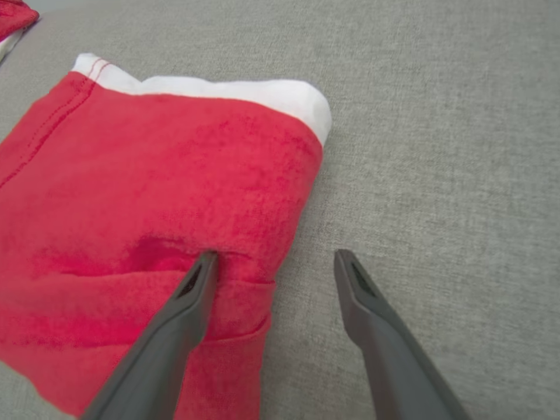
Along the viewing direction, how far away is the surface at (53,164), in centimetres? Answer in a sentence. The distance from the camera to the surface at (53,164) is 11.6 centimetres.
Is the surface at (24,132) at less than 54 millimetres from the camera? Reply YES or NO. NO
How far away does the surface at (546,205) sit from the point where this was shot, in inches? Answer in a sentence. The distance between the lens and the surface at (546,205) is 4.2 inches.
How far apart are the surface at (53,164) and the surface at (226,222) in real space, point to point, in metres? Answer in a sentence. The surface at (226,222) lies at a distance from the surface at (53,164) of about 0.084 metres.
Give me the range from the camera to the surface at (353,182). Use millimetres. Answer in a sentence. The range from the camera to the surface at (353,182) is 129 millimetres.
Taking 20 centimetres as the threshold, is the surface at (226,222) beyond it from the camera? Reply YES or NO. NO
